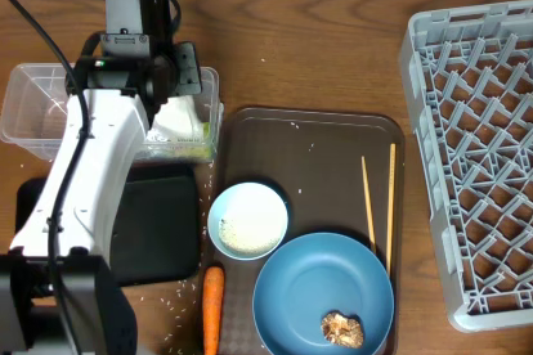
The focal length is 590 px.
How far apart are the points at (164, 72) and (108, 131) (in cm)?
12.0
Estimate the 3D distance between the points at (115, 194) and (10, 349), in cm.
14.4
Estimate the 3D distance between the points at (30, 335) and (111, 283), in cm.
7.7
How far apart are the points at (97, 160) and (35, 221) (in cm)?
7.1
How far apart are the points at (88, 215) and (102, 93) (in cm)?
13.6
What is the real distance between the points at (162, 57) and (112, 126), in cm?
18.8
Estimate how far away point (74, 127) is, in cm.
52.0
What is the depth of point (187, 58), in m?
0.73
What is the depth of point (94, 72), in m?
0.56
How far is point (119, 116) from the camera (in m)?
0.53
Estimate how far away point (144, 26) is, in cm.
61.7
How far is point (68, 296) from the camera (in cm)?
42.2
